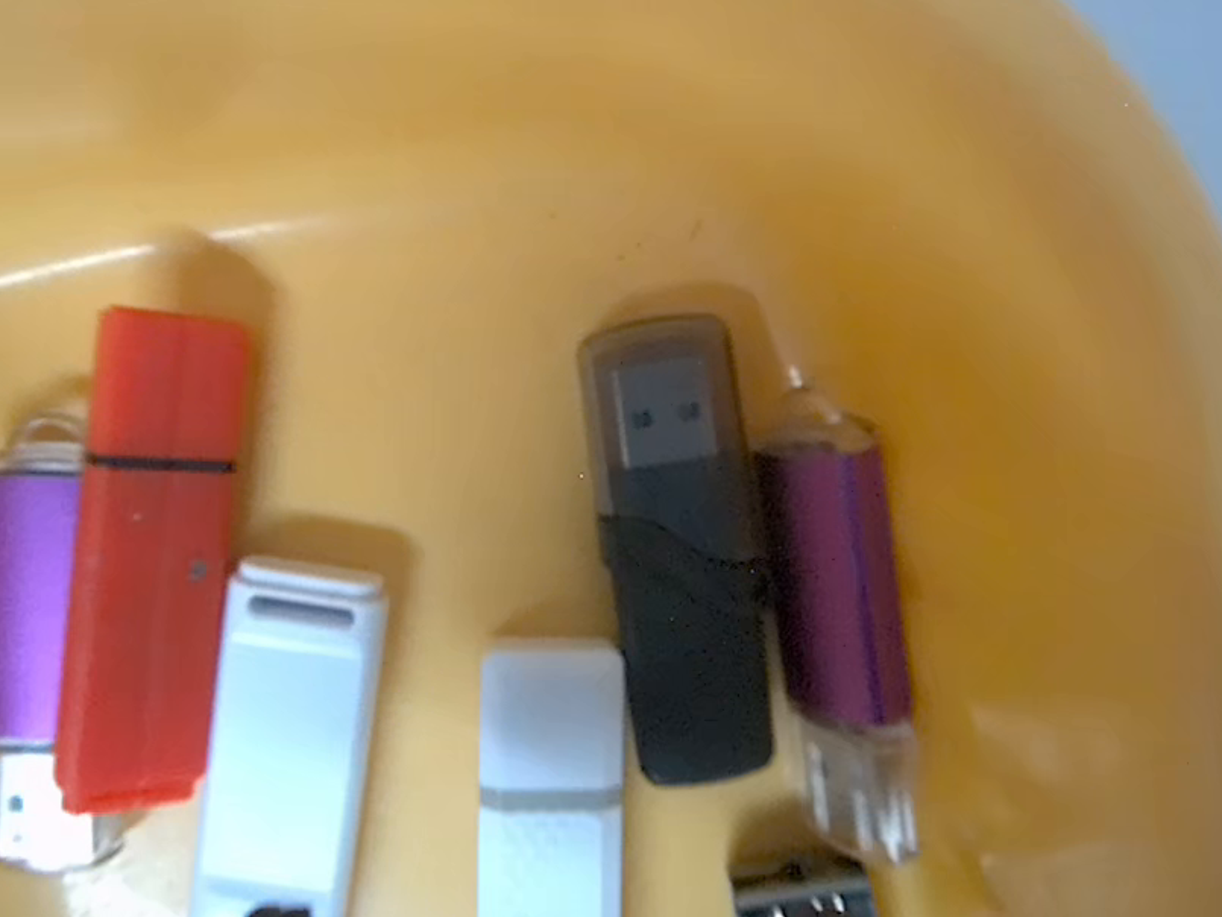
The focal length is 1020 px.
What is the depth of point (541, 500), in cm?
13.1
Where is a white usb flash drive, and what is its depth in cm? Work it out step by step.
Position in the image: (547, 864)
Edge pixels: (478, 872), (623, 872)
Span in the image = 623 − 478 = 145 px
Real span ≈ 1.8 cm
Depth = focal length × real span ÷ span in the image = 1020 × 1.8 ÷ 145 = 12.7 cm
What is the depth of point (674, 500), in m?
0.12
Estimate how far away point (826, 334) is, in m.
0.13
